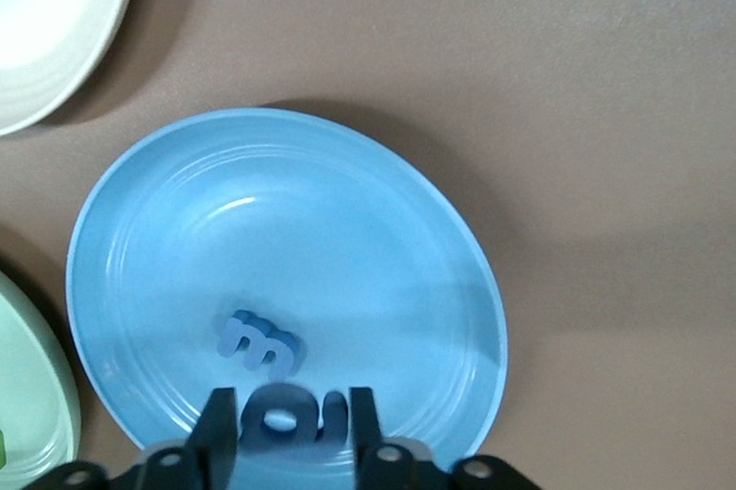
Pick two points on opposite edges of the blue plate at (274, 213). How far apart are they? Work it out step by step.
Physical size ≈ 18.5 cm
Edges: (67, 268), (500, 298)
Size in pixels = √((500 − 67)² + (298 − 268)²) = 434 px
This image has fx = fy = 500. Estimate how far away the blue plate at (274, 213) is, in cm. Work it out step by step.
Distance from the camera = focal length × physical size ÷ size in pixels = 500 × 18.5 ÷ 434 = 21.3 cm
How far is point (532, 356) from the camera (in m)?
0.214
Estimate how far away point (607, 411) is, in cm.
21.4
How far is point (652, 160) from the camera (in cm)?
18.0
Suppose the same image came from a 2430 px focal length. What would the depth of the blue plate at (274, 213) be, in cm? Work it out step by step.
Distance from the camera = focal length × physical size ÷ size in pixels = 2430 × 18.5 ÷ 434 = 103.6 cm
